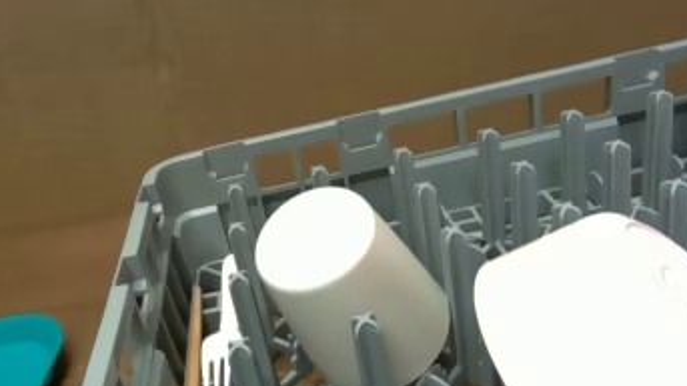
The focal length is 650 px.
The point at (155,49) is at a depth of 22 in.
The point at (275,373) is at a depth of 15 in.
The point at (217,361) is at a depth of 14 in.
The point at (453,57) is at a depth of 23 in.
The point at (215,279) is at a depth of 18 in.
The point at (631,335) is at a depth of 8 in.
